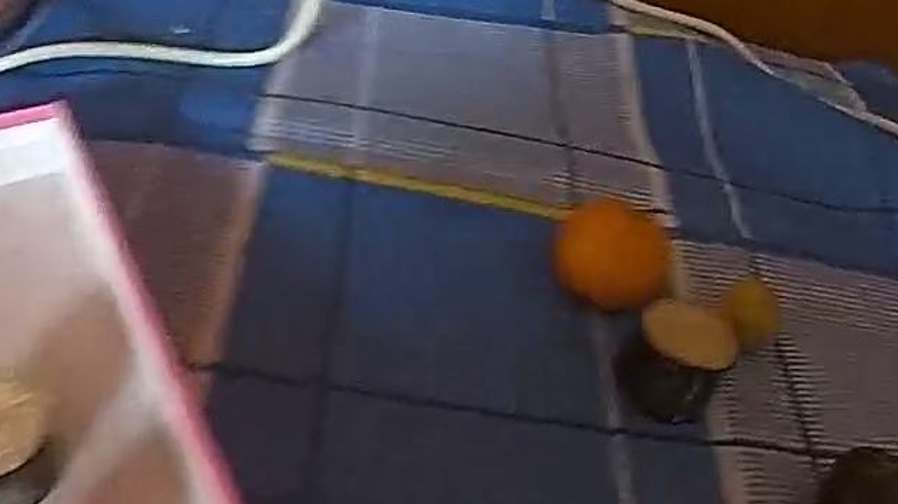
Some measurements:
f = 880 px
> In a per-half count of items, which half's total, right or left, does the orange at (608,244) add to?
Right
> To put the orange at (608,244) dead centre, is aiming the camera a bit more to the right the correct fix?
Yes
